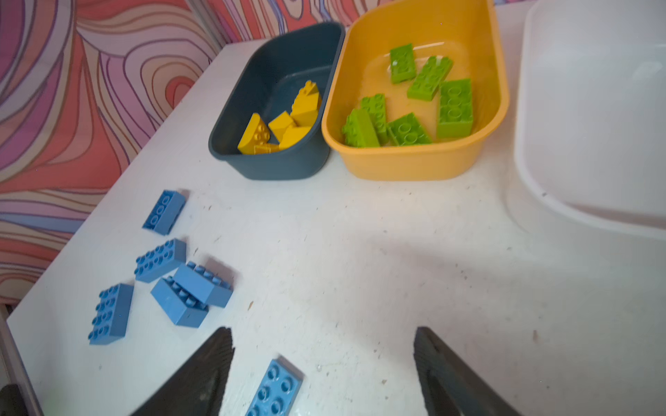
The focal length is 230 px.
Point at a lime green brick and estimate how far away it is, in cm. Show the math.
Position in the image: (359, 133)
Edges: (344, 134), (372, 125)
Size in the image = √((372 − 344)² + (134 − 125)²) = 29 px
Actual size ≈ 3.3 cm
Distance = focal length × actual size ÷ size in the image = 230 × 3.3 ÷ 29 = 26.2 cm
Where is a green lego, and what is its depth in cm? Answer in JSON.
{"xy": [435, 70], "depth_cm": 30.1}
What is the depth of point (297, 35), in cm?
37.8
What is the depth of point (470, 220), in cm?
21.7
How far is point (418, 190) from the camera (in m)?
0.25
